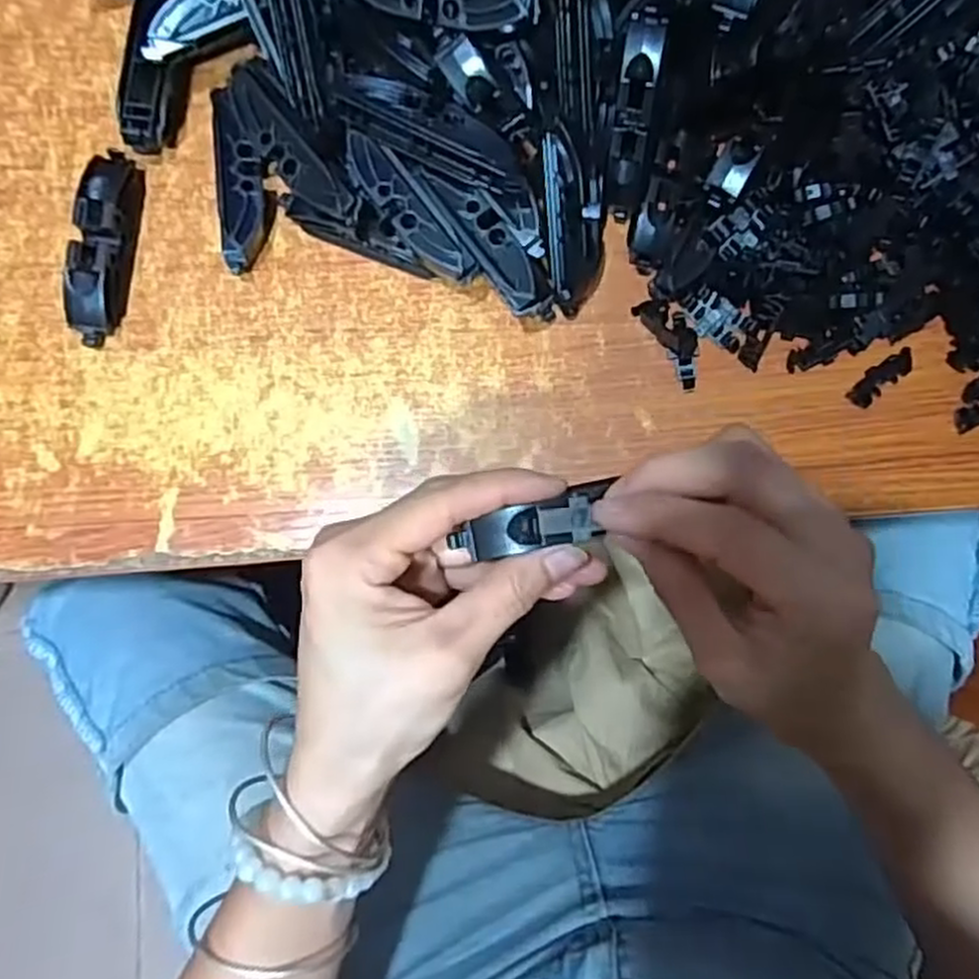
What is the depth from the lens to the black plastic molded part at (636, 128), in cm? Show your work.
Edge pixels: (646, 11), (623, 220)
Physical size across the view ≈ 8.9 cm
Size in pixels = sqrt((646 - 623)^2 + (220 - 11)^2) = 210 px
Focal length ≈ 760 px
Depth = focal length * physical size / size in pixels = 760 * 8.9 / 210 = 32.2 cm
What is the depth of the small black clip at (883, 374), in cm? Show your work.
Edge pixels: (850, 403), (912, 352)
Physical size across the view ≈ 3.7 cm
Size in pixels = sqrt((912 - 850)^2 + (403 - 352)^2) = 80 px
Depth = focal length * physical size / size in pixels = 760 * 3.7 / 80 = 35.1 cm
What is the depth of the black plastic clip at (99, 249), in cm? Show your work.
Edge pixels: (115, 151), (86, 346)
Physical size across the view ≈ 8.3 cm
Size in pixels = sqrt((115 - 86)^2 + (346 - 151)^2) = 197 px
Depth = focal length * physical size / size in pixels = 760 * 8.3 / 197 = 32.0 cm
